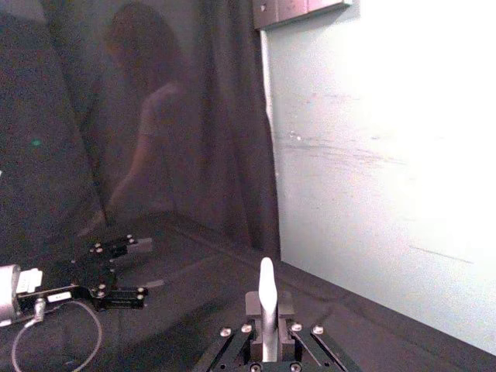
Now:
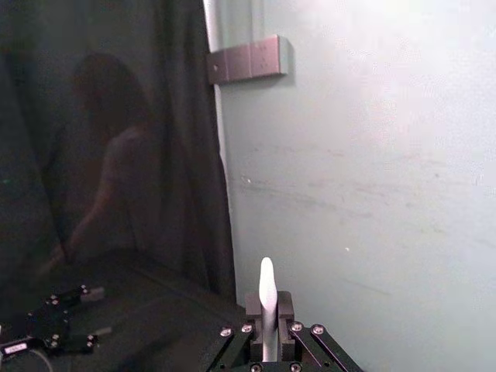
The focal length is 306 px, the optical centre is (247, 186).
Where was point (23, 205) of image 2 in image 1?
[63, 161]
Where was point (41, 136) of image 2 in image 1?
[78, 87]
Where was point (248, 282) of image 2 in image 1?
[294, 250]
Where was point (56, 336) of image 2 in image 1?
[102, 286]
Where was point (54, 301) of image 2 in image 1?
[99, 249]
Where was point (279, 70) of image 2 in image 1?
[342, 1]
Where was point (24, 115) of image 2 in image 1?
[60, 63]
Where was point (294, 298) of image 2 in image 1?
[348, 267]
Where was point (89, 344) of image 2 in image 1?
[139, 297]
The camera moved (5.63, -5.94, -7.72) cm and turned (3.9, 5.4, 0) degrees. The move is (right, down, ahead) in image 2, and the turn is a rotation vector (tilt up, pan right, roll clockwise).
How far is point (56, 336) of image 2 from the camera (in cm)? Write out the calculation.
In image 1: (102, 286)
Lens distortion: small
Corrected for the turn = (102, 286) rotated by (-3.9, -5.4, 0) degrees = (60, 316)
Shift in y = 316 − 336 = -20 px
Pixels from centre = 316 − 186 = 130 px
Depth = (focal length × move down − pixels from centre × move ahead) / shift = (306 × (-5.94) − 130 × (-7.72)) / (-20) = (-1817.64 − (-1003.6)) / (-20) = -814.04 / (-20) = 40.7 cm
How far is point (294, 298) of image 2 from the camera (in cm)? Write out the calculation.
In image 1: (348, 267)
Lens distortion: small
Corrected for the turn = (348, 267) rotated by (-3.9, -5.4, 0) degrees = (319, 287)
Shift in x = 319 − 294 = 25 px
Pixels from centre = 319 − 247 = 72 px
Depth = (focal length × move right − pixels from centre × move ahead) / shift = (306 × 5.63 − 72 × (-7.72)) / 25 = (1722.78 − (-555.84)) / 25 = 2278.62 / 25 = 91.1 cm
